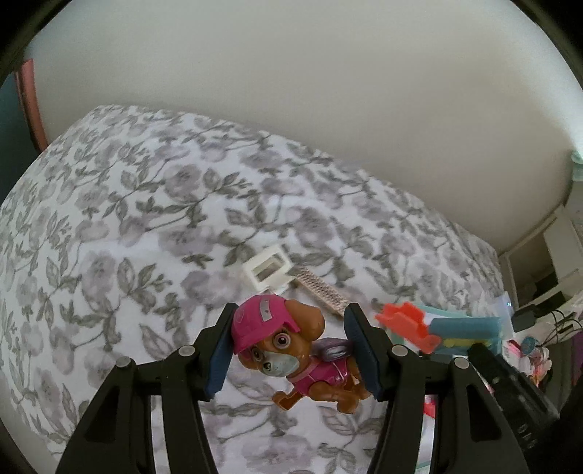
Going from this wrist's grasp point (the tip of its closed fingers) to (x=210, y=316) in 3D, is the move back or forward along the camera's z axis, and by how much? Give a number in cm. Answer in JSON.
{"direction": "forward", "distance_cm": 9.4}

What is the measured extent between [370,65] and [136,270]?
0.49 metres

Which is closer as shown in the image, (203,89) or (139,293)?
(139,293)

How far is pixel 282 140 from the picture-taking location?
407 mm

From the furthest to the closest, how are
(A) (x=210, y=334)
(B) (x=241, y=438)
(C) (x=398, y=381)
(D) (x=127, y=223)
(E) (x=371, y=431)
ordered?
(D) (x=127, y=223) > (E) (x=371, y=431) > (B) (x=241, y=438) > (A) (x=210, y=334) > (C) (x=398, y=381)

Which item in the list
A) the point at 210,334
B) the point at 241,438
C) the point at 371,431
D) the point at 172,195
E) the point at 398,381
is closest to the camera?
the point at 398,381

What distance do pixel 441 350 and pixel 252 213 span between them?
275mm

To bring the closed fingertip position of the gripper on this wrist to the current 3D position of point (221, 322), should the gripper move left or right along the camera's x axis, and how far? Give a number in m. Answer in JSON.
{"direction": "left", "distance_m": 0.031}

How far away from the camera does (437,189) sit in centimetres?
43.0

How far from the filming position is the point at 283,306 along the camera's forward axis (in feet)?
0.32

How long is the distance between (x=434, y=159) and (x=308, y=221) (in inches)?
13.00

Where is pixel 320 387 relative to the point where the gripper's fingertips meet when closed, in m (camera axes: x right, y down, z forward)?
(0.014, 0.029, -0.040)

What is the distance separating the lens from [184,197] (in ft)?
0.95

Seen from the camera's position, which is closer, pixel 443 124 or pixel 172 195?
pixel 172 195

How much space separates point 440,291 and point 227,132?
0.49 m

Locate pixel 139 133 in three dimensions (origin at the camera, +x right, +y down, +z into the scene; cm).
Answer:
(-31.6, -24.3, 34.1)

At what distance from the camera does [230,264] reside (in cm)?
26.0

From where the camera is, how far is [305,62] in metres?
0.31

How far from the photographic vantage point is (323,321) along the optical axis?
9.8cm

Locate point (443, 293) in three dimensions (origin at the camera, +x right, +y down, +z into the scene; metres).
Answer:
(0.265, 0.074, 0.318)

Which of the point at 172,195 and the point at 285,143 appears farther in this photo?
the point at 285,143

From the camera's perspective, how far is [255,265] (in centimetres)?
23.8

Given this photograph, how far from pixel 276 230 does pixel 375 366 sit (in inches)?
9.44

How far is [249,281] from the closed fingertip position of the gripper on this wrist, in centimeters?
13.4

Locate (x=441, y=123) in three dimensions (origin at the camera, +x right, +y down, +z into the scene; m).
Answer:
(0.300, -0.254, 0.318)

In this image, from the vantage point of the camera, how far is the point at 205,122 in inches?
15.51

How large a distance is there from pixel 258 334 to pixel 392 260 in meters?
0.29
